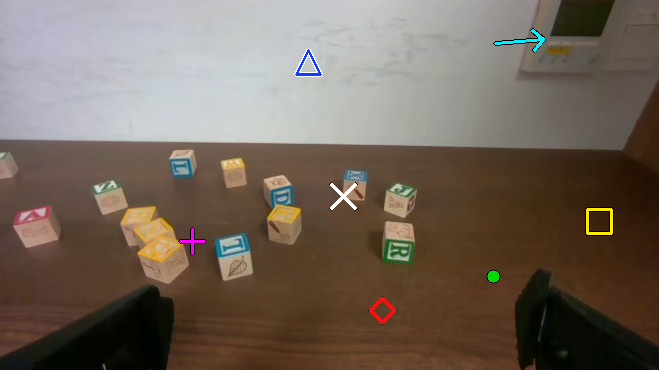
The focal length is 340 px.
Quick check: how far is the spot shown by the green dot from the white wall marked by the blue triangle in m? about 0.42 m
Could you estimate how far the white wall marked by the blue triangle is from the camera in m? about 0.56 m
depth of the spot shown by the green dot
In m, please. about 0.34 m
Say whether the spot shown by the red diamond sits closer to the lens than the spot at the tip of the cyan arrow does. yep
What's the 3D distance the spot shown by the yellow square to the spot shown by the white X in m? about 0.33 m
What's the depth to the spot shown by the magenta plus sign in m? about 0.38 m
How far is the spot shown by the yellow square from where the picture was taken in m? about 0.43 m
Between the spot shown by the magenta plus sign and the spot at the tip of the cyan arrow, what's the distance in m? about 0.60 m
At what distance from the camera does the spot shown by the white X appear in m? about 0.46 m
